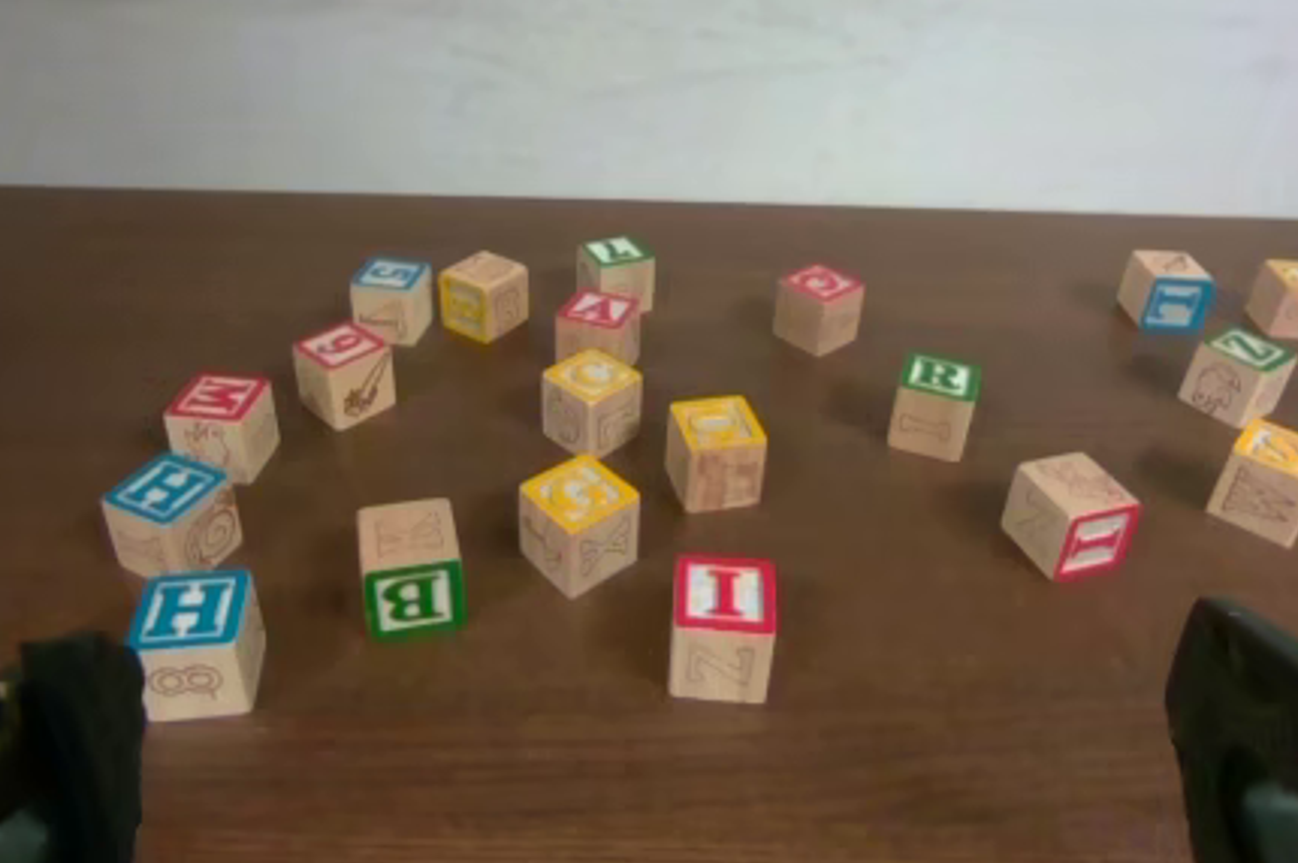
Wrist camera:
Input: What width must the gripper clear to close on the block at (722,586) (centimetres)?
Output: 2.9
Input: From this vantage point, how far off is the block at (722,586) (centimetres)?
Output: 29.4
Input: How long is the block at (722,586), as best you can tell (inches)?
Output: 1.6
